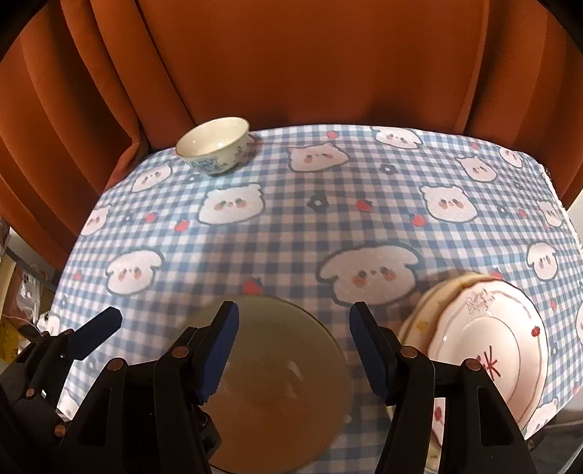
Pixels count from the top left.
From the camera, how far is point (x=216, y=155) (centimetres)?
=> It's 30.7 cm away.
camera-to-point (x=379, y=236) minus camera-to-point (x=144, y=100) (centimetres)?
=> Just about -6.0 cm.
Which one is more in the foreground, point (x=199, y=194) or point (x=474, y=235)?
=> Point (x=474, y=235) is closer to the camera.
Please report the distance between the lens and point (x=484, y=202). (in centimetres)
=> Maybe 29.5 cm.
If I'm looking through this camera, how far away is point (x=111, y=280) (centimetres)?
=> Point (x=111, y=280) sits about 27.5 cm away.
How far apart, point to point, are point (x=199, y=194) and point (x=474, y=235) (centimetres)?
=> Roughly 43.3 cm in a straight line.
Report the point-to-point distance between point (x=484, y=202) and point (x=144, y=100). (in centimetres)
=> Approximately 66.5 cm.
